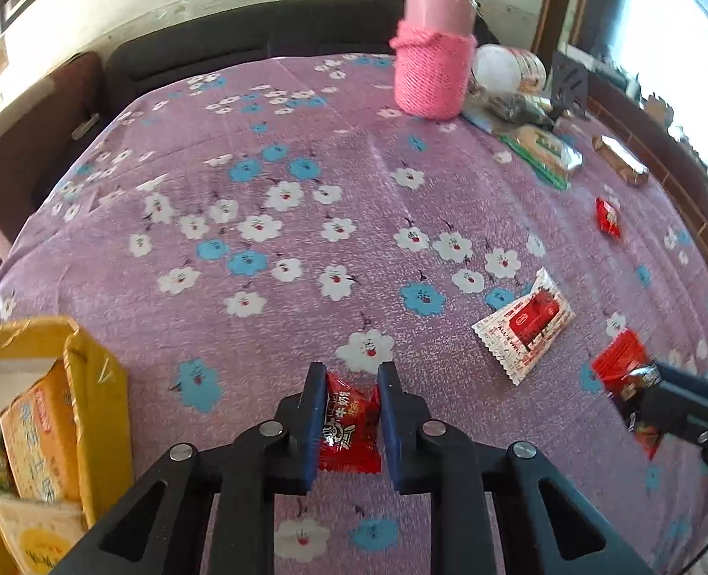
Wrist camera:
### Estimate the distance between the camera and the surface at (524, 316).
It's roughly 143 mm from the lens.

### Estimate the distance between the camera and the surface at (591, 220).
It's roughly 206 mm from the lens.

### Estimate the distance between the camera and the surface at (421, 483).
It's roughly 64 mm from the lens.

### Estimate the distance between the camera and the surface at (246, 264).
It's roughly 166 mm from the lens.

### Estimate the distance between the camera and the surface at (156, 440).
It's roughly 109 mm from the lens.

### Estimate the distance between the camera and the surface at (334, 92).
It's roughly 309 mm from the lens.

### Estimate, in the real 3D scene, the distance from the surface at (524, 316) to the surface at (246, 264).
About 158 mm.

